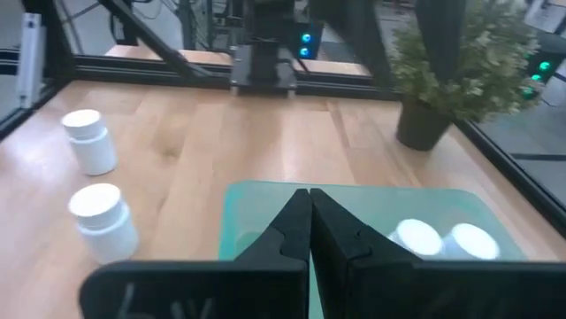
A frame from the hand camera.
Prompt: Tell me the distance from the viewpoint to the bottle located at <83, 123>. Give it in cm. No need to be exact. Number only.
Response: 31

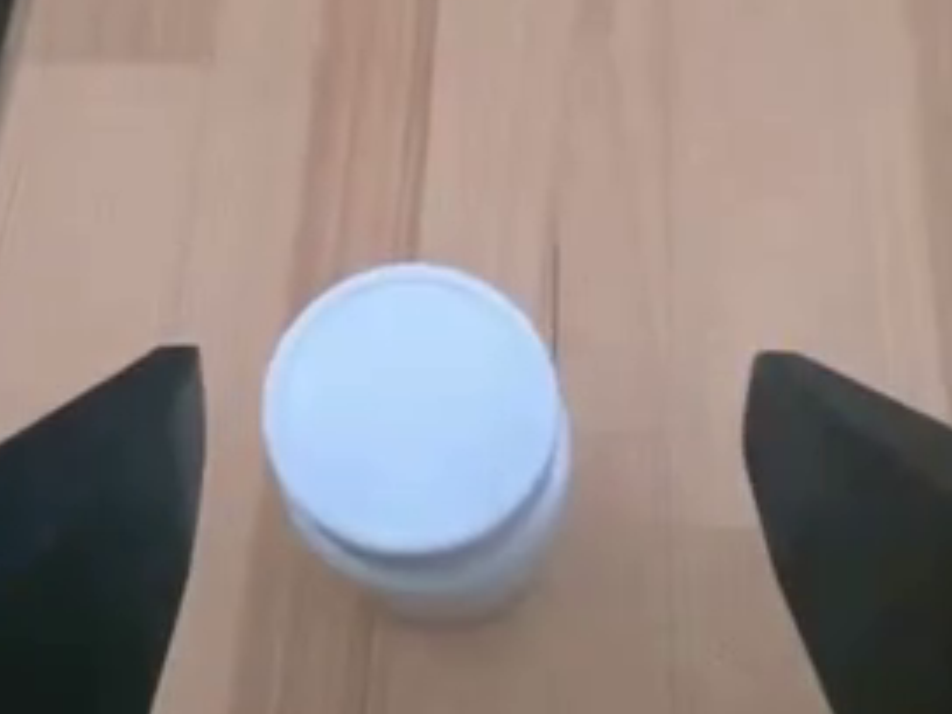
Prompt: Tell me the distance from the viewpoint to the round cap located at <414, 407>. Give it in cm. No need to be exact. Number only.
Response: 13

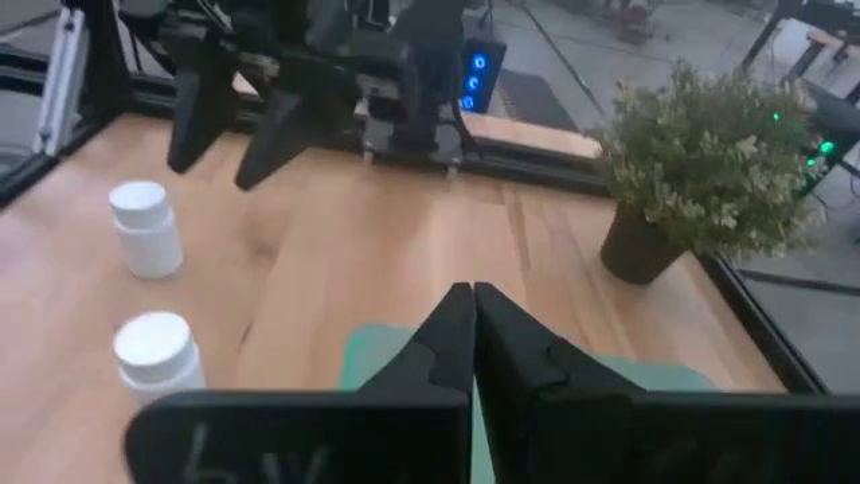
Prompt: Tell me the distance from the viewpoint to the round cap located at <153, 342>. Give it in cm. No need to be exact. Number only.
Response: 23

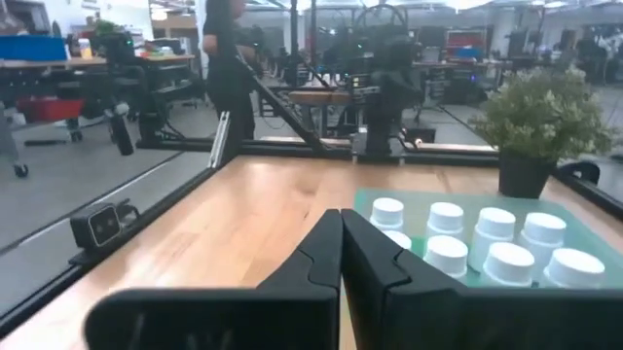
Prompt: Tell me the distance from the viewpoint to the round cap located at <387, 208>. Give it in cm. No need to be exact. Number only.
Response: 37

